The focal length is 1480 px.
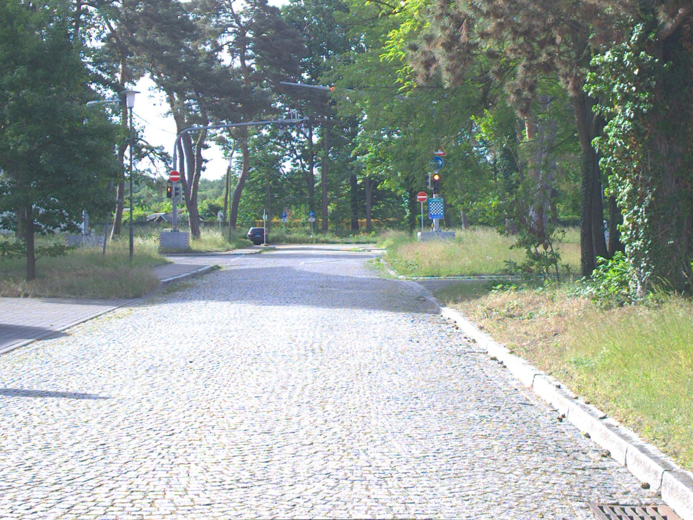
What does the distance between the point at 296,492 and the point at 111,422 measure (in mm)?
3322

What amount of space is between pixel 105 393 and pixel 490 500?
5826 millimetres

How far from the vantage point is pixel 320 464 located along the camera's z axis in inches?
370

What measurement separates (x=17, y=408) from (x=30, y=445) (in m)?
2.31

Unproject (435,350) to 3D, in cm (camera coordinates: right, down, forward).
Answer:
(107, 108, 1795)

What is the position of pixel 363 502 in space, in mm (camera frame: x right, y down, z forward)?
(94, 1325, 8180)

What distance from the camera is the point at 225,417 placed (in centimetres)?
1156

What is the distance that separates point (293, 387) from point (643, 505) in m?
5.48

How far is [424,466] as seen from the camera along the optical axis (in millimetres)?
9443

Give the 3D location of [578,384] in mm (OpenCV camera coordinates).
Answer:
(2101, 1117, 13452)

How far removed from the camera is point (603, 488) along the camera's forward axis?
29.5 feet

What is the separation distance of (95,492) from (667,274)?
12.2m

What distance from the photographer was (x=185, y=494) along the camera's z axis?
8.33m

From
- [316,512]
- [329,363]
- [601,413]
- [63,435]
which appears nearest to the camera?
[316,512]

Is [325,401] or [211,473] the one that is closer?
[211,473]

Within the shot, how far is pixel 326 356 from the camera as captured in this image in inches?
660

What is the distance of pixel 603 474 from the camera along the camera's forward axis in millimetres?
9473

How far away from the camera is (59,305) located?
93.8ft

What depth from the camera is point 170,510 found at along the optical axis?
7972 millimetres

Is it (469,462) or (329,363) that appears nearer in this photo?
(469,462)

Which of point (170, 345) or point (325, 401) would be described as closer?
point (325, 401)

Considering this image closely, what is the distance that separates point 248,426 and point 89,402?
2.19 metres

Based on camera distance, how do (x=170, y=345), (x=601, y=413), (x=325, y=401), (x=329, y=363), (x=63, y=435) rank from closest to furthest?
1. (x=63, y=435)
2. (x=601, y=413)
3. (x=325, y=401)
4. (x=329, y=363)
5. (x=170, y=345)
